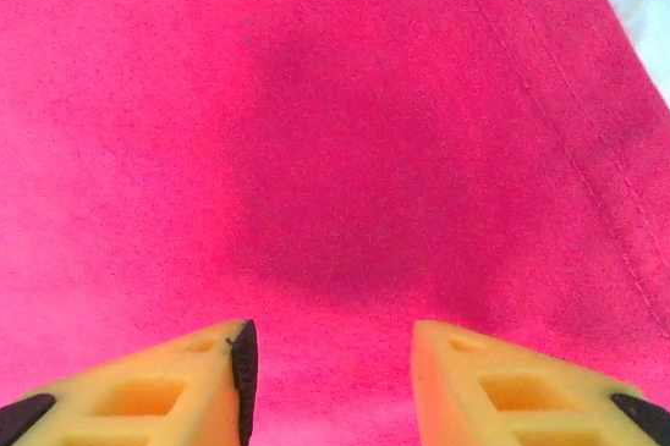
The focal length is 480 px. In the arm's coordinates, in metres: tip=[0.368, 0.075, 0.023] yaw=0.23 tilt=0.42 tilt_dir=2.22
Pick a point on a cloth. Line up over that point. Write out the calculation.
Cloth: pixel (339, 103)
Going straight down, the gripper lands at: (344, 315)
Error right in the picture ≈ -0.001 m
Error up in the picture ≈ 0.047 m
Picture right, in the arm's axes = (cos(yaw), sin(yaw)) = (cos(0.23), sin(0.23)) = (0.974, 0.228)
Picture up, in the arm's axes = (-sin(yaw), cos(yaw)) = (-0.228, 0.974)
Move = error right * picture right + error up * picture up = -0.001 * (0.974, 0.228) + 0.047 * (-0.228, 0.974) = (-0.012, 0.046) m
New position = tip + move = (0.368, 0.075) + (-0.012, 0.046) = (0.356, 0.121) m
Length of the move = sqrt((-0.012)^2 + 0.046^2) = 0.048 m
Lined up before moving (within 0.02 m)? 0.048 >= 0.02, so no
